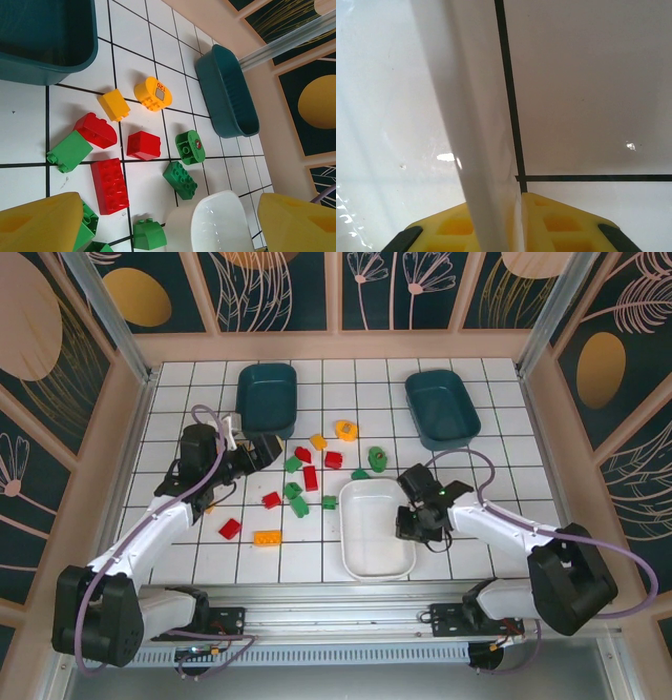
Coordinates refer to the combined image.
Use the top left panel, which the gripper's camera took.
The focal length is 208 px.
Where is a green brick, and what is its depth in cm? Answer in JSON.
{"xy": [179, 179], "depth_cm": 34.0}
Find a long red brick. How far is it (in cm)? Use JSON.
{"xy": [109, 185], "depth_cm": 25.1}
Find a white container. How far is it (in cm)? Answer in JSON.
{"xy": [220, 226], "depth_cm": 38.6}
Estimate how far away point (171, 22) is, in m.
0.523
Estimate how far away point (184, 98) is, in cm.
46.0
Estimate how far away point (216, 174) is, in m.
0.465
